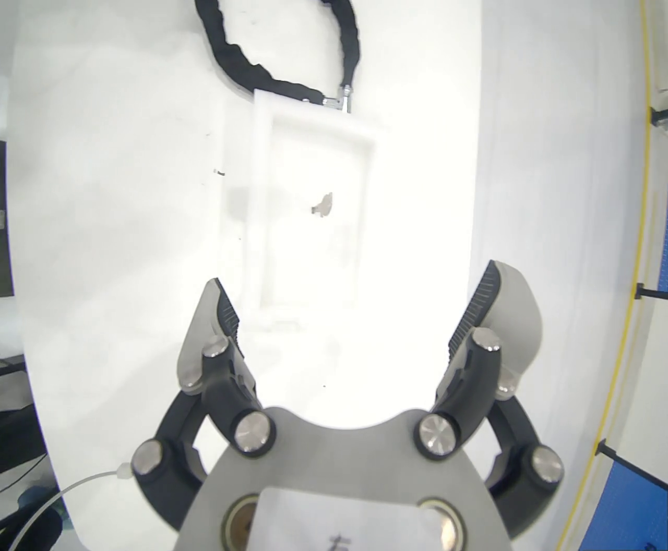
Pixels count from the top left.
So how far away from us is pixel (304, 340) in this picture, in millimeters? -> about 333 millimeters
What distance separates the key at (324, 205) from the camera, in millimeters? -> about 312 millimeters
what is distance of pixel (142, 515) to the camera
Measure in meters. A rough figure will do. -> about 0.28 meters
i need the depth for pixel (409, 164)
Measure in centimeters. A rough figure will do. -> about 36 centimeters
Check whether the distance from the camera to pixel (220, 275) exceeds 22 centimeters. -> yes
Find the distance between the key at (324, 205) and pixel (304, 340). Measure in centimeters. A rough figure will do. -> about 18 centimeters
